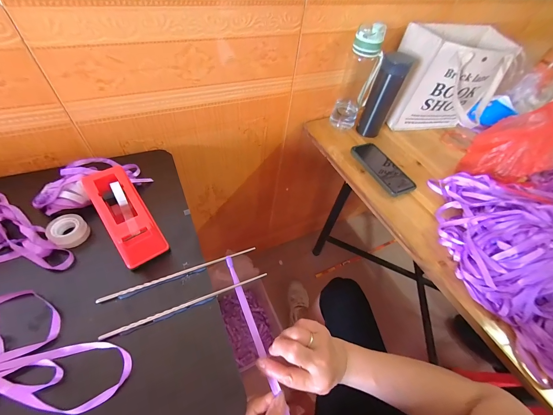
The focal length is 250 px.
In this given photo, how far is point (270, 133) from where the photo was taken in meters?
0.680

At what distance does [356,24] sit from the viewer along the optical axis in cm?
56.3

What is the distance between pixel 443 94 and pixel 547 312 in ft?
1.696

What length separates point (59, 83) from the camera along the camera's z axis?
40.0cm

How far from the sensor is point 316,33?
1.750ft

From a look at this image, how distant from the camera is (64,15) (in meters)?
0.346

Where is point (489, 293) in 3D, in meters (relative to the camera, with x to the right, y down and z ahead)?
(0.352, 0.142, 0.408)

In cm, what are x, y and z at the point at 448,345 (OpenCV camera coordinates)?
(79.1, 63.4, 113.5)

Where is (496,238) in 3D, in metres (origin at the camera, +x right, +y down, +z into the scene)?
(0.384, 0.054, 0.431)

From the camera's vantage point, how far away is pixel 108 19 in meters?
0.370

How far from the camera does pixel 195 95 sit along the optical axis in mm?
510

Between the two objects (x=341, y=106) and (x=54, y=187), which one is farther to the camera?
(x=341, y=106)

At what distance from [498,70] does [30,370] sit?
100.7cm

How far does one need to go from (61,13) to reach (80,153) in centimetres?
24.2

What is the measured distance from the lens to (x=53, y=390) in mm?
276

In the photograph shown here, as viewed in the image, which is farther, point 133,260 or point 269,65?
point 269,65

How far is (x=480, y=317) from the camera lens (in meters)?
0.400

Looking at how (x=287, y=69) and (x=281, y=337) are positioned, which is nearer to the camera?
(x=281, y=337)

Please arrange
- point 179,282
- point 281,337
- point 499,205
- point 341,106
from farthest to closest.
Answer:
1. point 341,106
2. point 499,205
3. point 179,282
4. point 281,337

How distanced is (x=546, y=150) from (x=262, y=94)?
2.012 feet

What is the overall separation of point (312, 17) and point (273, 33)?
0.091m

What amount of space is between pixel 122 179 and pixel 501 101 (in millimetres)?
1023

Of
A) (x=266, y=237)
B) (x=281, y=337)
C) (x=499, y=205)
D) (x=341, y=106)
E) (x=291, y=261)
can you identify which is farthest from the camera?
(x=291, y=261)
